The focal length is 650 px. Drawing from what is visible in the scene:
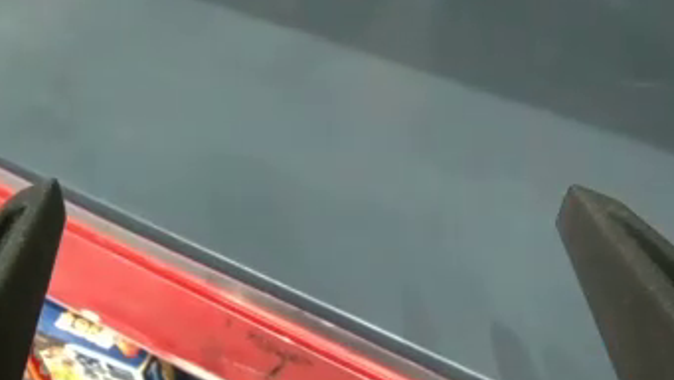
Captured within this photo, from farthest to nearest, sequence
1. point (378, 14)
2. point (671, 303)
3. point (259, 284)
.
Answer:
point (378, 14), point (259, 284), point (671, 303)

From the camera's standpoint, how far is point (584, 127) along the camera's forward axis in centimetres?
33.8

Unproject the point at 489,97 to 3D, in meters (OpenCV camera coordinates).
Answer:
(0.075, -0.045, 0.339)

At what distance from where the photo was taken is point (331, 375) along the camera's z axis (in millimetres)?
256

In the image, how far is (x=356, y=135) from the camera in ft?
1.018

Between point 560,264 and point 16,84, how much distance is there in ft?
0.859

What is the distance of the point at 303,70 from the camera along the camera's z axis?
332mm

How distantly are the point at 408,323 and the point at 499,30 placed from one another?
19.0 cm

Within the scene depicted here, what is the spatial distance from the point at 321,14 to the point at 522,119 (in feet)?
0.393

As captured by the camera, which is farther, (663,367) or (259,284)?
(259,284)

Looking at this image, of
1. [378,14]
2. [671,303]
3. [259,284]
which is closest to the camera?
[671,303]

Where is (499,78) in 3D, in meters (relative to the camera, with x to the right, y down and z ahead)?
(0.082, -0.057, 0.348)

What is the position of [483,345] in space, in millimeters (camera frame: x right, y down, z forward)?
(55, 60, 253)

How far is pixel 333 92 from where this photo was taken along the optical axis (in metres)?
0.326

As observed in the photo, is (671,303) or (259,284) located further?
(259,284)

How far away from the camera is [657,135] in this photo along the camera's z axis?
342mm

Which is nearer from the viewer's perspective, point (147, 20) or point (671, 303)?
point (671, 303)

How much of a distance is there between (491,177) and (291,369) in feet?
0.415

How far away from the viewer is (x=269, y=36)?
1.133 ft

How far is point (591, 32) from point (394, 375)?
0.237m

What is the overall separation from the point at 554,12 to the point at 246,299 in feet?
0.817

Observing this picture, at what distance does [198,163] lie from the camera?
0.943ft

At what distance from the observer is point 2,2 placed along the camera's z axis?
34.0cm
